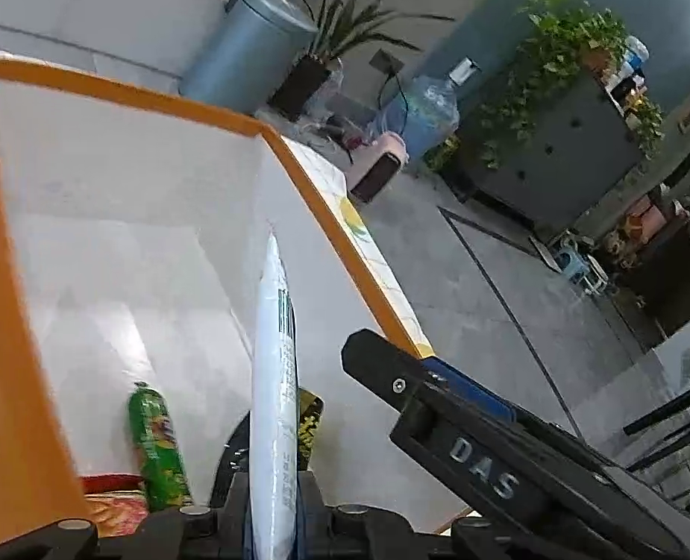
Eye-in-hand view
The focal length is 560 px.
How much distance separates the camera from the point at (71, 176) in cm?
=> 31.5
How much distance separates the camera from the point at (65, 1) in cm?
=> 119.1
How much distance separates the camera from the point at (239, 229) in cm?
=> 39.1
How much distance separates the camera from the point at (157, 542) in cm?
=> 8.0
